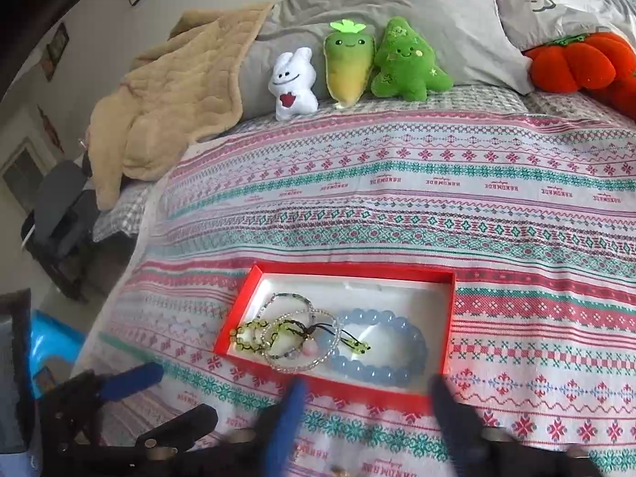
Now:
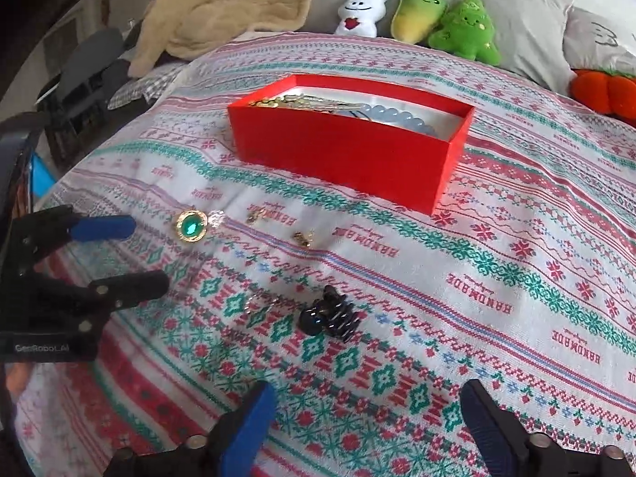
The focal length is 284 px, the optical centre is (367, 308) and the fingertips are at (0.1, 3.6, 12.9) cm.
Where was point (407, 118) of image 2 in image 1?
[389, 319]
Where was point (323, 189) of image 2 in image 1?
[339, 416]
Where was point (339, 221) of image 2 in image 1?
[363, 455]
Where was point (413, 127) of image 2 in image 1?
[397, 334]
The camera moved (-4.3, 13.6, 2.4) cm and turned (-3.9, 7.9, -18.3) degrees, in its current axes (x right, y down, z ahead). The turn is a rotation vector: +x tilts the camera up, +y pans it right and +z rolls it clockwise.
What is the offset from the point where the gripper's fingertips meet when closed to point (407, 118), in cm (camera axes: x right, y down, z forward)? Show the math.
Match in image 1: (389, 319)
Lens distortion: too large to triangulate
Estimated depth ≈ 17.5 cm
Right of the camera ≈ 2.9 cm
Down from the camera ≈ -14.1 cm
Offset = (right, down, depth) - fingertips = (2.9, -14.1, 17.5) - (0.1, 3.6, 12.9) = (2.8, -17.7, 4.6) cm
Is that point where the fingertips would close? no
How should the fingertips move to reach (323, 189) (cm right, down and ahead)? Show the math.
Match in image 1: (339, 416)
Lens distortion: too large to triangulate
Estimated depth ≈ 18.3 cm
Right of the camera ≈ -3.1 cm
Down from the camera ≈ -8.3 cm
Offset = (right, down, depth) - fingertips = (-3.1, -8.3, 18.3) - (0.1, 3.6, 12.9) = (-3.2, -11.9, 5.4) cm
Is that point where the fingertips would close? no
